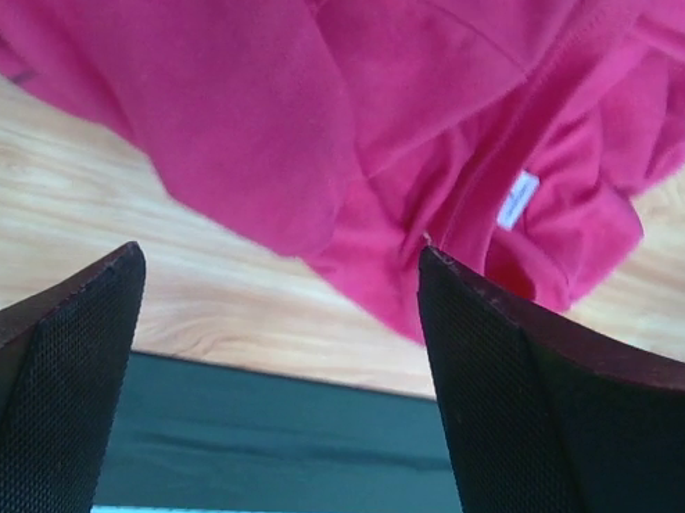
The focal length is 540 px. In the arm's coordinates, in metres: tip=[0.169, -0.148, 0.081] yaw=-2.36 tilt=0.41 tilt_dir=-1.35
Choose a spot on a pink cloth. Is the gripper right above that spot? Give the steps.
Pink cloth: pixel (232, 17)
Where the gripper would land: (254, 193)
Offset right in the image ≈ -0.007 m
Offset up in the image ≈ 0.059 m
Image right, in the arm's axes = (cos(yaw), sin(yaw)) = (cos(-2.36), sin(-2.36)) = (-0.710, -0.704)
Image up, in the arm's axes = (-sin(yaw), cos(yaw)) = (0.704, -0.710)
Move = offset right · image right + offset up · image up = -0.007 · (-0.710, -0.704) + 0.059 · (0.704, -0.710) = (0.047, -0.037) m
New position = tip + move = (0.169, -0.148) + (0.047, -0.037) = (0.216, -0.185) m
Length of the move = √(0.047² + (-0.037)²) = 0.060 m
Lined up (within 0.02 m)? 0.060 ≥ 0.02, so no
